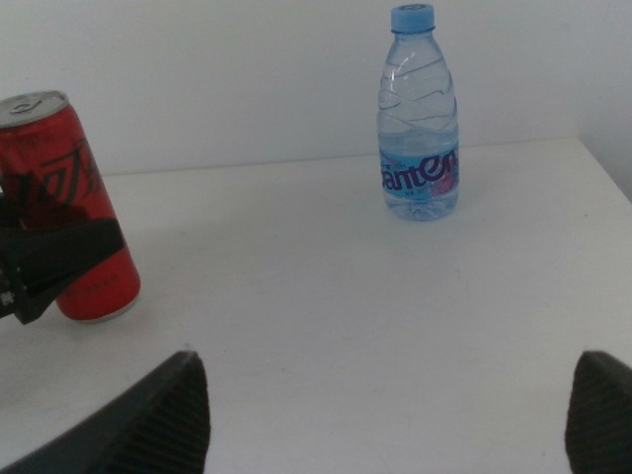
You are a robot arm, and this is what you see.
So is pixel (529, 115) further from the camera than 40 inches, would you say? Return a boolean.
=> False
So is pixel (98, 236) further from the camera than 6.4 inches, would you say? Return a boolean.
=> True
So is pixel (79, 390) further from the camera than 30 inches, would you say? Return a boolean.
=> False
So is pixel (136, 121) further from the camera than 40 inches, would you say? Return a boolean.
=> False
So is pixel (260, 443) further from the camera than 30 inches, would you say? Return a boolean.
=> False
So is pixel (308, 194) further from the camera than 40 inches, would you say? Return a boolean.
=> False
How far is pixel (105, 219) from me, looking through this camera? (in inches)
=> 14.9
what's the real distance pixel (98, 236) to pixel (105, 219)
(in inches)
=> 0.6
